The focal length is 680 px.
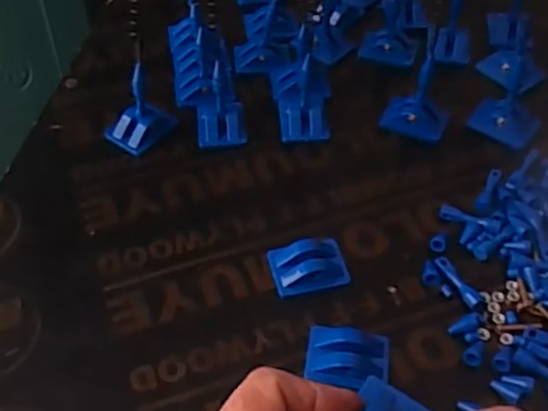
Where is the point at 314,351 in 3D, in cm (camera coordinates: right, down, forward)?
(2.2, 7.9, 37.2)

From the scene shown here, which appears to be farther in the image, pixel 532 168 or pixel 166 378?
pixel 532 168

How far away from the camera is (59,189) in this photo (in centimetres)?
45.4

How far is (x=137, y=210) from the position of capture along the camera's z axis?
0.446 m

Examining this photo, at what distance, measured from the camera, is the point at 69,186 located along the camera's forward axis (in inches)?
17.96

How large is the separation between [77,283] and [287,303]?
4.99 inches

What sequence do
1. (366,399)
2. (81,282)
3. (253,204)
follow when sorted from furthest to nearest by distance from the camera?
(253,204), (81,282), (366,399)

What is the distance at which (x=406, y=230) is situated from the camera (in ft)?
1.443

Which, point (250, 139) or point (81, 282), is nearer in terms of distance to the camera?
point (81, 282)

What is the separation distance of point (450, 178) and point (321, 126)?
9.6 cm

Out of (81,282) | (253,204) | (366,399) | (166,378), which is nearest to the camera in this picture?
(366,399)

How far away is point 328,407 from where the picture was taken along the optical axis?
28.0 cm

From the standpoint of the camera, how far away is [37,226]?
433 mm

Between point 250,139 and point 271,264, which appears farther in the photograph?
point 250,139

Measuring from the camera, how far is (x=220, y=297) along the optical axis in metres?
0.404

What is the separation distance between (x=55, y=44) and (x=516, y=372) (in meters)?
0.601

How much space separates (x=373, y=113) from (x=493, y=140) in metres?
0.088

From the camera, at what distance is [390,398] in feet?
0.979

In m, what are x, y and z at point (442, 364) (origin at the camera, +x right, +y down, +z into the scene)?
(0.092, 0.087, 0.378)

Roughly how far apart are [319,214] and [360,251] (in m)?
0.040

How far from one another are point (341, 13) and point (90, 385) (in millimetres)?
372

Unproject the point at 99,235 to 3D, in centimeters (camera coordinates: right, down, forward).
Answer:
(-11.1, 1.9, 43.0)

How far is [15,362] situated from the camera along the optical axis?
0.371 m
